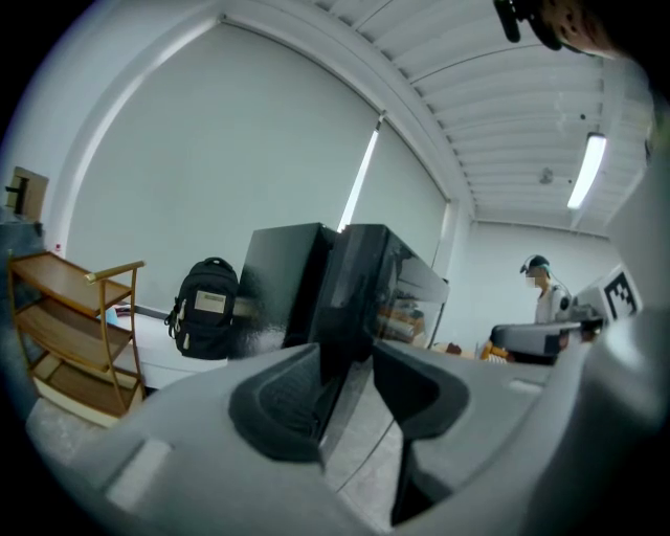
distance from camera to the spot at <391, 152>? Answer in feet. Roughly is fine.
4
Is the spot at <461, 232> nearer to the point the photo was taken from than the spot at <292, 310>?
No.
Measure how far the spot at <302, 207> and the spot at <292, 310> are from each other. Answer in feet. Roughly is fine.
3
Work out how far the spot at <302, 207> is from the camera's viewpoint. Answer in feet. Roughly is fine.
3
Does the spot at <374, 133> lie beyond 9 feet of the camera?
No.
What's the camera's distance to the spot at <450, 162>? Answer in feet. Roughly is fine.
5
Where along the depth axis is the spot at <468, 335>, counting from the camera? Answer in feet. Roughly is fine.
7
